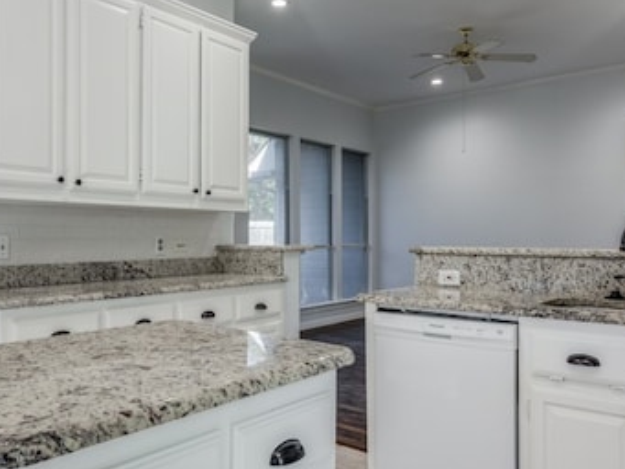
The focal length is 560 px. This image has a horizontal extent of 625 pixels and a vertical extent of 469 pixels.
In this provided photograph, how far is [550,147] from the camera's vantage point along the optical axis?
660cm

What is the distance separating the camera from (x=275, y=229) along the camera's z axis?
20.9 ft

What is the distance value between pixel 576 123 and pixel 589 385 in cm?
532

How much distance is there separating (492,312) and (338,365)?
1.05 m

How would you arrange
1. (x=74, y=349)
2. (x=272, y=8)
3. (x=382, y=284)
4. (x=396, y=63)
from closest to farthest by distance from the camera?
1. (x=74, y=349)
2. (x=272, y=8)
3. (x=396, y=63)
4. (x=382, y=284)

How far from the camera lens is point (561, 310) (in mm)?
1878

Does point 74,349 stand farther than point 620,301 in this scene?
No

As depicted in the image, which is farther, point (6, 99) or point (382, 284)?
point (382, 284)

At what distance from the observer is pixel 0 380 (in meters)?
0.90

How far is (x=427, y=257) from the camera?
2.75 m

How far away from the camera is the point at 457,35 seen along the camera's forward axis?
210 inches

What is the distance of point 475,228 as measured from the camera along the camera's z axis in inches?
281

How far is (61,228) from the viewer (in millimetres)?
2812

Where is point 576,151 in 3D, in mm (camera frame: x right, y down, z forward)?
(2908, -935, 6436)

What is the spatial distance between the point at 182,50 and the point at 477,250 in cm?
187

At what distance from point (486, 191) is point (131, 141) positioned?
207 inches

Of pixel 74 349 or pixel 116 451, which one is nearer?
pixel 116 451

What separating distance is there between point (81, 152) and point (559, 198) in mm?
5553

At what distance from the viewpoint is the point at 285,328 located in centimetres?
346

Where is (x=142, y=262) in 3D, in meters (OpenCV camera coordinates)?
(-1.01, 0.16, 3.21)

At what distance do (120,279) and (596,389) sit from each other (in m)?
2.34

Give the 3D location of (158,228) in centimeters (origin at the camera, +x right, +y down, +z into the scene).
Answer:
(-94, -4, 332)

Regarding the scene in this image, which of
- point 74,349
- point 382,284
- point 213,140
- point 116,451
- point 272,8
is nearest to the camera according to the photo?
point 116,451
